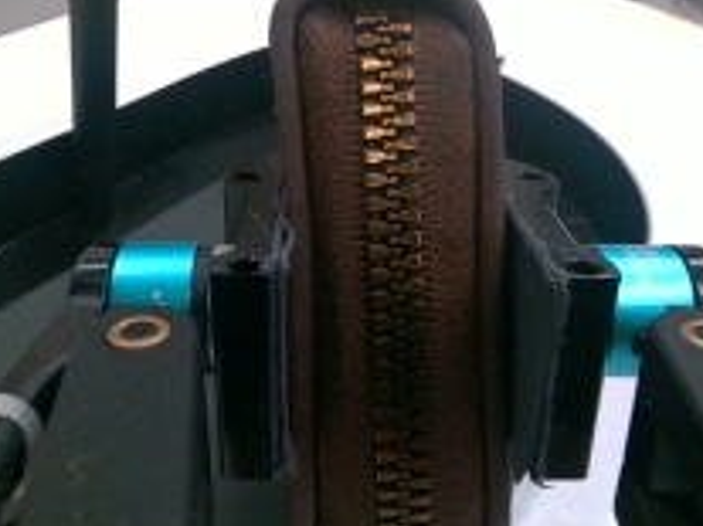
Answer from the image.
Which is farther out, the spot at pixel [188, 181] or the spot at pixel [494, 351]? spot at pixel [188, 181]
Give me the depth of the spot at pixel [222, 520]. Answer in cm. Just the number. 16.7
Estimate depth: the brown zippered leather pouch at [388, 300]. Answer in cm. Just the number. 9.2
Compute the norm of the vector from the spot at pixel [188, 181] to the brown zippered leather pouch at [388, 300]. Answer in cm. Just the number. 17.0
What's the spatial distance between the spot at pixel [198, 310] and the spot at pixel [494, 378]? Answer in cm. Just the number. 3.7
